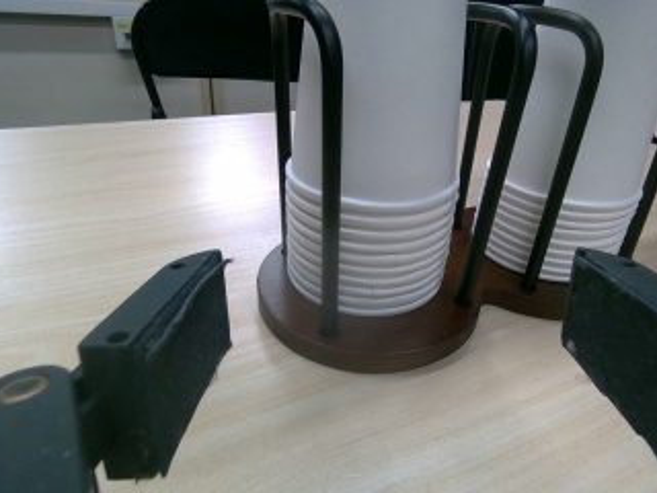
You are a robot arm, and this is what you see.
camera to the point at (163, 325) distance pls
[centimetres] 7.2 cm
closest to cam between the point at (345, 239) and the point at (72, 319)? The point at (345, 239)
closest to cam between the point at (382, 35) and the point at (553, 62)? The point at (382, 35)
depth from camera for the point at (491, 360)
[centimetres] 18.7 cm
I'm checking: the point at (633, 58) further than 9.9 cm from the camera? Yep
